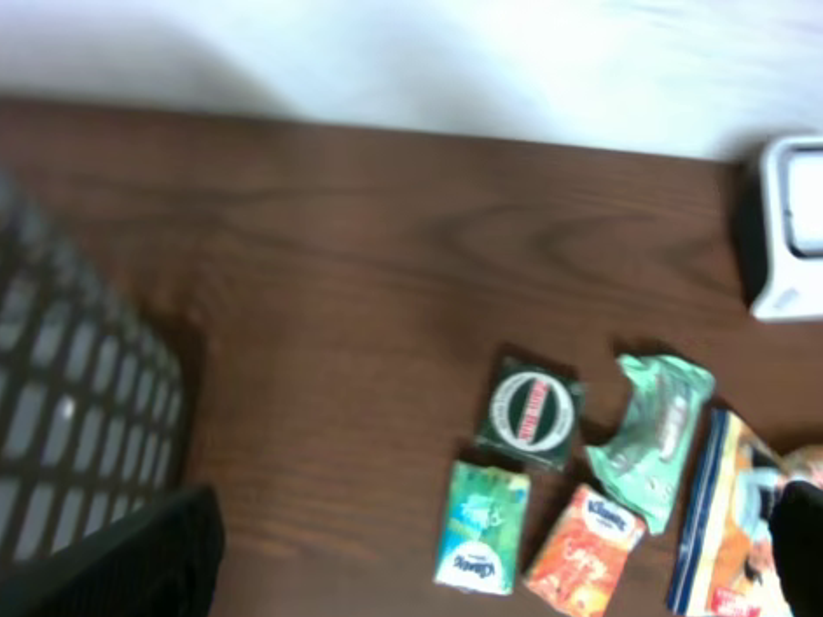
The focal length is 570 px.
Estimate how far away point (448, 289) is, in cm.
44.9
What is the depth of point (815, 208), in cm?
40.6
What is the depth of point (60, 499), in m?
0.238
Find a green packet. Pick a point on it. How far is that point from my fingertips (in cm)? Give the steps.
Where the fingertips would meet: pixel (486, 516), depth ≈ 9.5 cm
Green packet: pixel (640, 460), depth ≈ 36.7 cm
Ahead = object depth − fingertip depth = 36.7 − 9.5 = 27.2 cm
Right of the fingertips ≈ 9.7 cm
Down from the fingertips ≈ 6.0 cm
Total distance = √(ahead² + right² + down²) = √(27.2² + 9.7² + 6.0²) = 29.5 cm
